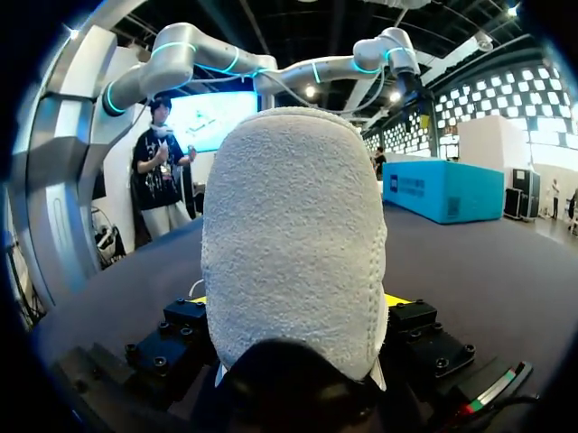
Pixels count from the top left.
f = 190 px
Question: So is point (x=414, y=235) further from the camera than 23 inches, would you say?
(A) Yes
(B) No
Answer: (B)

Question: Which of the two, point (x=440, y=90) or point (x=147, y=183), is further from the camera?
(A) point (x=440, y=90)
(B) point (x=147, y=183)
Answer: (A)

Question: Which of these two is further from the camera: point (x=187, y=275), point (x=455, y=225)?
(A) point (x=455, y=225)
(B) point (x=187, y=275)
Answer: (A)

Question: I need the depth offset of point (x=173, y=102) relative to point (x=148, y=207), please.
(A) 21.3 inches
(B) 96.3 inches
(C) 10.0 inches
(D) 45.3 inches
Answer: (C)

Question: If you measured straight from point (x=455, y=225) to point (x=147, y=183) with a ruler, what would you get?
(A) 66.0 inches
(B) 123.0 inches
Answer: (A)

